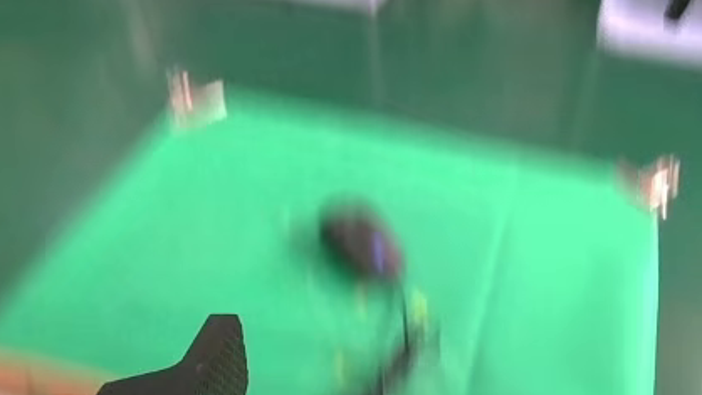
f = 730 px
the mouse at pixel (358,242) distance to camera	620 millimetres.
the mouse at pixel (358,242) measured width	63 millimetres.
